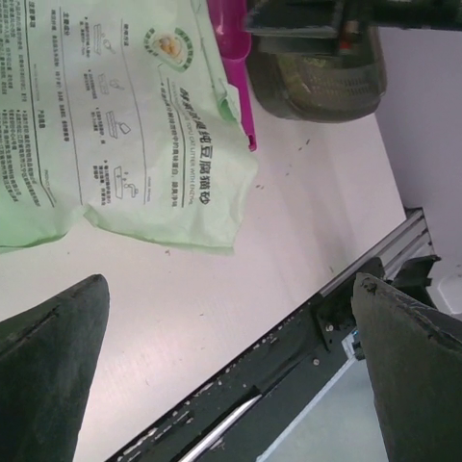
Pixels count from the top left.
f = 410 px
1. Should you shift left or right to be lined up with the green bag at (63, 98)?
left
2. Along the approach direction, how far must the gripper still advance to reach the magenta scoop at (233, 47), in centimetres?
42.0
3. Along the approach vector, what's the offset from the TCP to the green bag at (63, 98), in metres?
0.197
